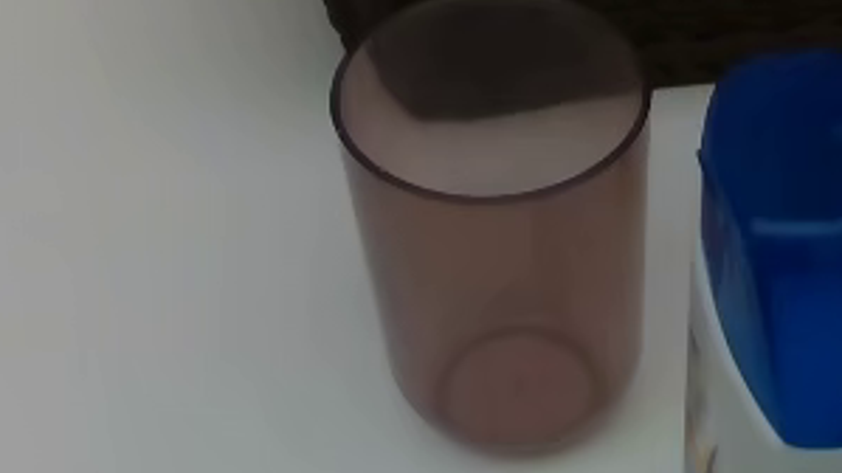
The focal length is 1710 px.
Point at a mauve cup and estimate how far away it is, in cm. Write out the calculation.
Position in the image: (488, 114)
Endpoints: (359, 221), (643, 221)
Span in the image = 643 - 359 = 284 px
True span ≈ 6.4 cm
Depth = focal length * true span / span in the image = 1710 * 6.4 / 284 = 38.5 cm
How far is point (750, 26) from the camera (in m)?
0.505
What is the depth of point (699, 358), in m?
0.298
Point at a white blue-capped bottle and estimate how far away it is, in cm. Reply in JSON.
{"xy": [815, 204], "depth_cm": 25.6}
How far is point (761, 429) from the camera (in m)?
0.278
